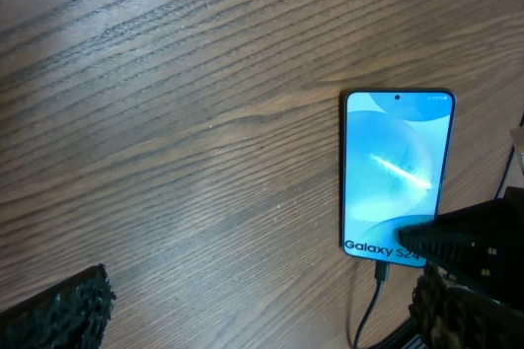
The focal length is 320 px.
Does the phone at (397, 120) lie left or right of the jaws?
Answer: Easy: right.
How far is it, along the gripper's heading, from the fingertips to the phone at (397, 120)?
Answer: I'd say 6.3 inches.
